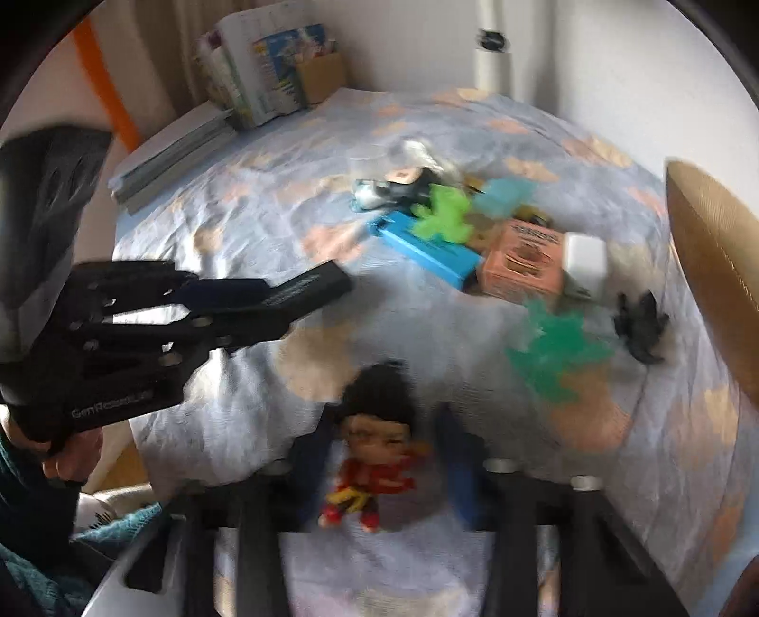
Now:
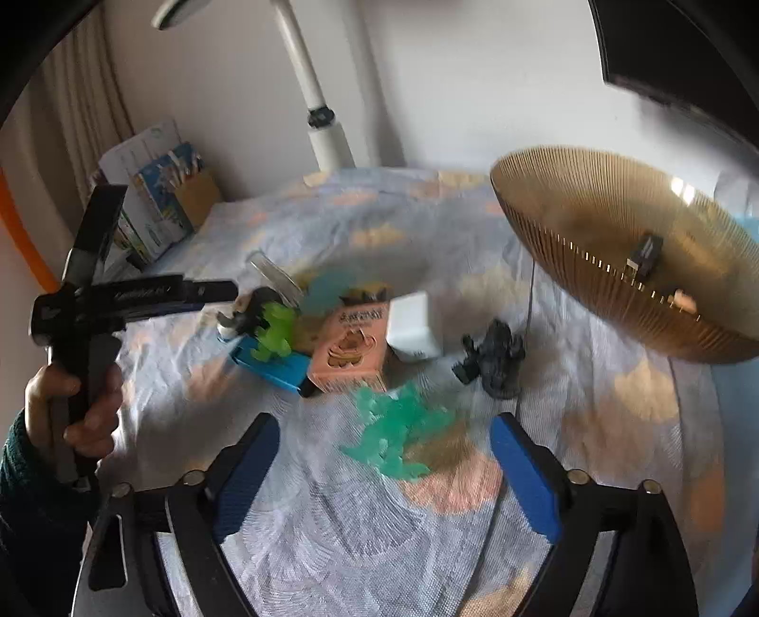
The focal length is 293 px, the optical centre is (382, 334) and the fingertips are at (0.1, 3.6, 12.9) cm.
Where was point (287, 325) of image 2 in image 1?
[461, 214]
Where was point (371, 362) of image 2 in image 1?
[551, 280]
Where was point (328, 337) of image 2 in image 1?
[502, 240]
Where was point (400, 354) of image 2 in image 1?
[568, 285]
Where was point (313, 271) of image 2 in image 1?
[471, 175]
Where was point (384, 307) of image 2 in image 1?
[559, 236]
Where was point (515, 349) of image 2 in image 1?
[660, 323]
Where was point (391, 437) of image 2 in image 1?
[551, 358]
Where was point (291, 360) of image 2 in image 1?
[457, 250]
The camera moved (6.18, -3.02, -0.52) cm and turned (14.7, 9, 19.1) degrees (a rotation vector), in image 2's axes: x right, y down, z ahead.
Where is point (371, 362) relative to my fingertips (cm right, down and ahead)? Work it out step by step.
In image 1: (551, 280)
Lens distortion: too large to triangulate
Depth ≈ 15.1 cm
Right of the camera = (x − centre x) × depth ÷ focal length = (371 − 382) × 15.1 ÷ 293 = -0.6 cm
Down from the camera = (y − centre y) × depth ÷ focal length = (362 − 334) × 15.1 ÷ 293 = 1.4 cm
Offset = (right, down, depth) − fingertips = (-0.6, 1.4, 15.1) − (0.1, 3.6, 12.9) = (-0.7, -2.2, 2.2) cm
Would closing now pinch that exact spot? no
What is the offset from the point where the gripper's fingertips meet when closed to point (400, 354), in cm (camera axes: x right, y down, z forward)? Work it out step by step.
In image 1: (568, 285)
Lens distortion: too large to triangulate
Depth ≈ 16.4 cm
Right of the camera = (x − centre x) × depth ÷ focal length = (400 − 382) × 16.4 ÷ 293 = 1.0 cm
Down from the camera = (y − centre y) × depth ÷ focal length = (354 − 334) × 16.4 ÷ 293 = 1.1 cm
Offset = (right, down, depth) − fingertips = (1.0, 1.1, 16.4) − (0.1, 3.6, 12.9) = (0.9, -2.5, 3.5) cm
Would closing now pinch that exact spot? no
